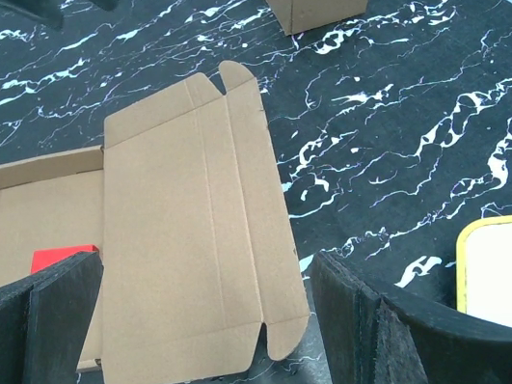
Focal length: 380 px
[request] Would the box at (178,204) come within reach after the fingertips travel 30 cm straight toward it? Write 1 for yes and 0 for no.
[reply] 1
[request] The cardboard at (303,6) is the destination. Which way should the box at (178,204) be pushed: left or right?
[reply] Right
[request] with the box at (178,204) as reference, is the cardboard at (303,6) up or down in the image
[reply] Up
